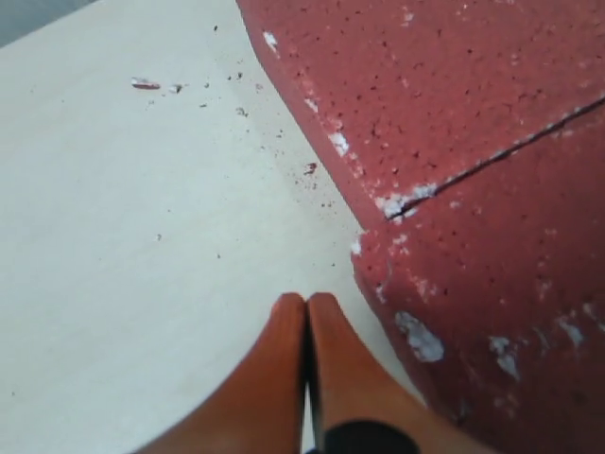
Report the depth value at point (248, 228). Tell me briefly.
Roughly 193 mm from the viewpoint.
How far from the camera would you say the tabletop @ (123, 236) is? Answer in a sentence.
The depth is 200 mm.
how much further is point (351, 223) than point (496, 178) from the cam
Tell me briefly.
Looks like 50 mm.
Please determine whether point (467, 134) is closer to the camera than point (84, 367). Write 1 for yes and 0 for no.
1
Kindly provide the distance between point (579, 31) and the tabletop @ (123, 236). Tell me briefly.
Around 185 mm.
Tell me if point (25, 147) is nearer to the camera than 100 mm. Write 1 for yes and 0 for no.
0
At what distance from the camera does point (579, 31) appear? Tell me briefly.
Somewhere near 148 mm.
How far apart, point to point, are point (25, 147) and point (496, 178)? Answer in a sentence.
I get 212 mm.
